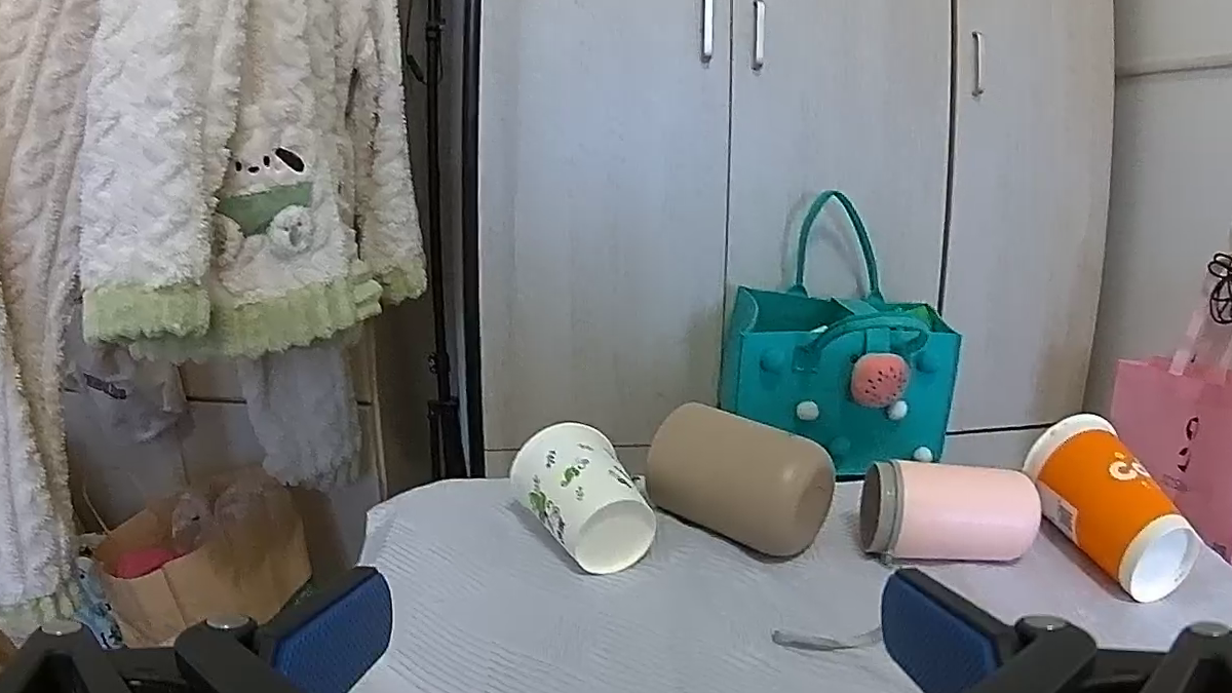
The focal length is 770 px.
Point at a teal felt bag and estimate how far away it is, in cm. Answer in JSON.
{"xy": [793, 348], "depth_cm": 88.7}
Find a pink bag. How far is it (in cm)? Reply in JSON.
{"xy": [1192, 417], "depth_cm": 86.8}
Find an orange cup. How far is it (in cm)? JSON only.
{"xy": [1094, 491], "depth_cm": 44.0}
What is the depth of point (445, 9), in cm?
111.5
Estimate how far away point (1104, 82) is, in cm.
104.0
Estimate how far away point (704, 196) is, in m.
1.018
